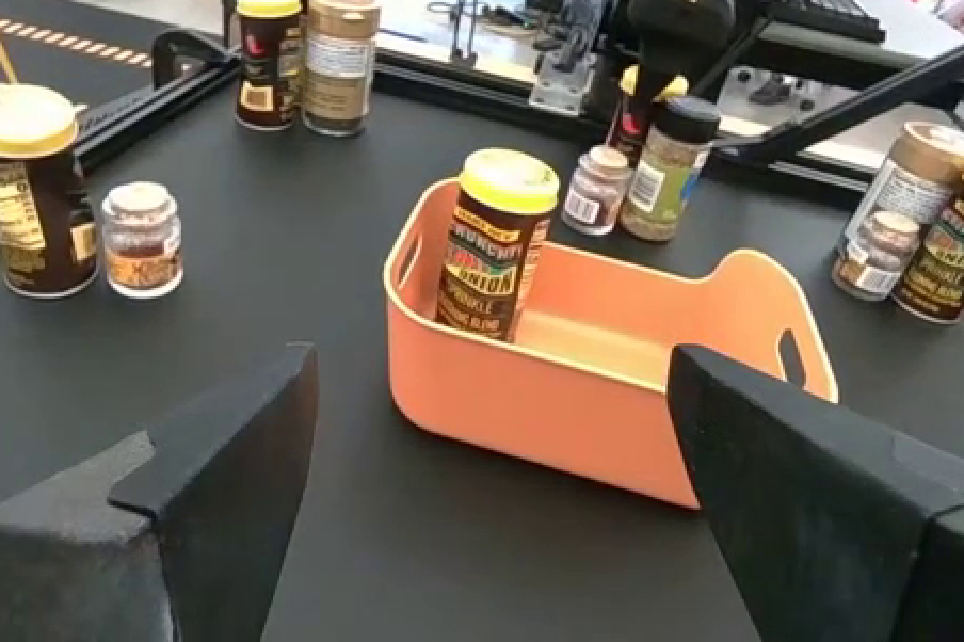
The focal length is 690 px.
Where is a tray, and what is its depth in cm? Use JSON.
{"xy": [547, 397], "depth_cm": 29.6}
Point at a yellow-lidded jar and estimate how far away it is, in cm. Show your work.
Pixel: (18, 116)
Endpoints: (11, 85), (53, 296)
Size in the image = sqrt((53 - 11)^2 + (296 - 85)^2) = 215 px
Real size: about 11.3 cm
Distance = focal length * real size / size in the image = 690 * 11.3 / 215 = 36.3 cm
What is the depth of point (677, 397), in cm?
10.5
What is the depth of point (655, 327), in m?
0.418
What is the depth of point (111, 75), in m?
2.632
